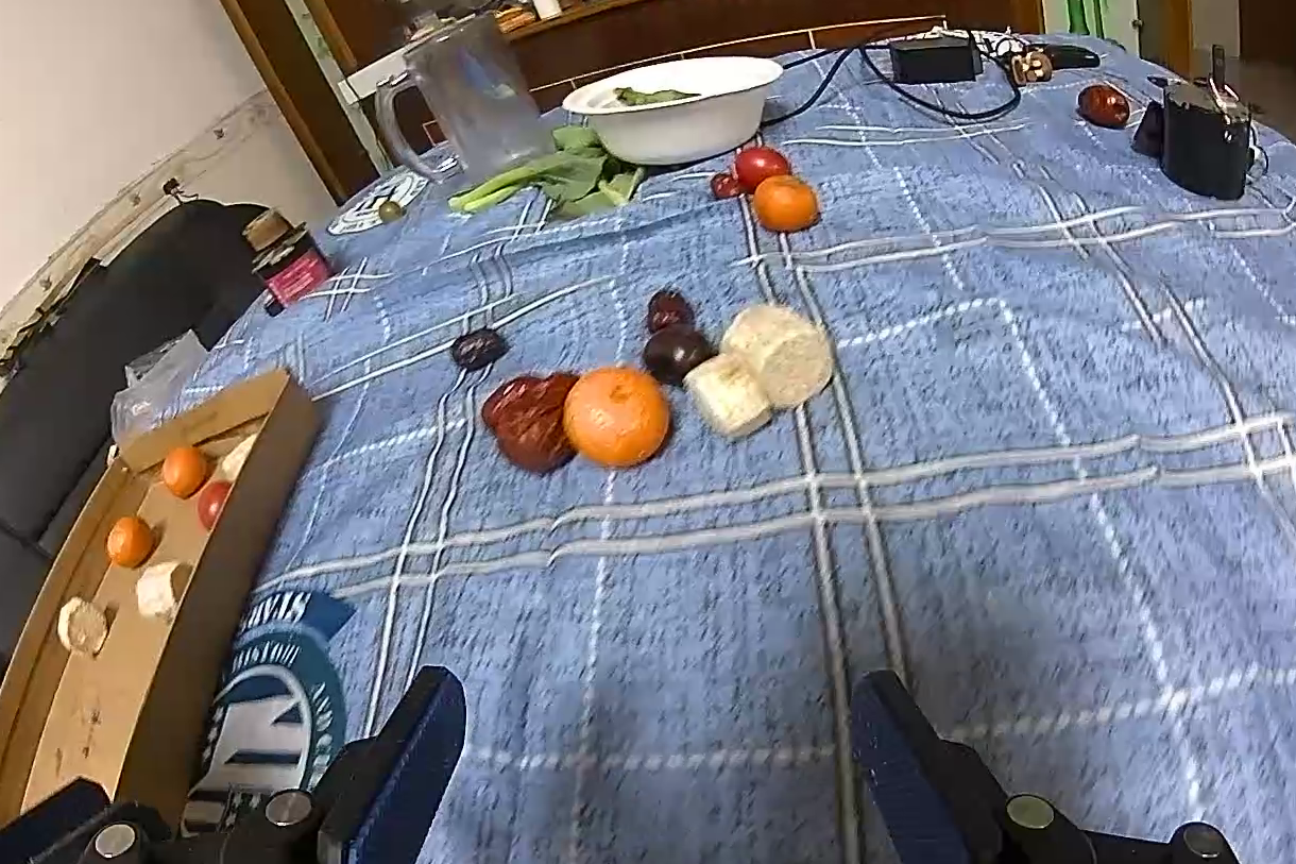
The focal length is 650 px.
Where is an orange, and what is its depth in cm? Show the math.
Location: (614, 410)
Edges: (563, 417), (669, 417)
Size in the image = 669 − 563 = 106 px
Actual size ≈ 3.7 cm
Depth = focal length × actual size ÷ size in the image = 650 × 3.7 ÷ 106 = 22.7 cm
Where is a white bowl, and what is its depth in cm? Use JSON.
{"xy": [697, 128], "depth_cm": 36.0}
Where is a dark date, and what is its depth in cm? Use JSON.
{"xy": [526, 410], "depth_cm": 23.8}
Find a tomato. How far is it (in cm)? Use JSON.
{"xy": [785, 204], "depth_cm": 29.4}
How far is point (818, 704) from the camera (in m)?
0.157
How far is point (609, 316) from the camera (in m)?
0.298
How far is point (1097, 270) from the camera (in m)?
0.219
